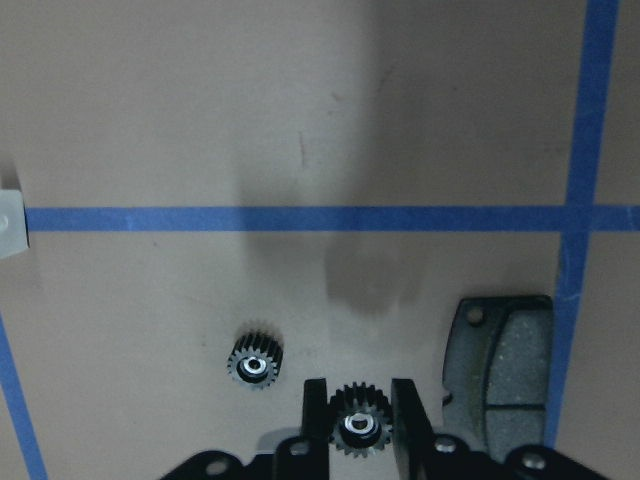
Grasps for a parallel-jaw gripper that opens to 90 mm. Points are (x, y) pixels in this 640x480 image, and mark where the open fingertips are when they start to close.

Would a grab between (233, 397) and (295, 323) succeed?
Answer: Yes

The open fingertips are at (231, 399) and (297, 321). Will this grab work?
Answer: Yes

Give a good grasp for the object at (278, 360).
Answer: [[207, 340], [305, 374]]

